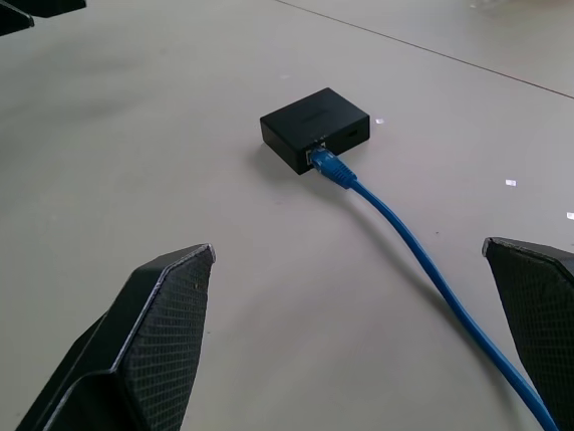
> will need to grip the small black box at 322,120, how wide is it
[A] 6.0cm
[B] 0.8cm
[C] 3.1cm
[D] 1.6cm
[A]
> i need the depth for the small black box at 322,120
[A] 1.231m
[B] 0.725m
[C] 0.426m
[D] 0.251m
[D]
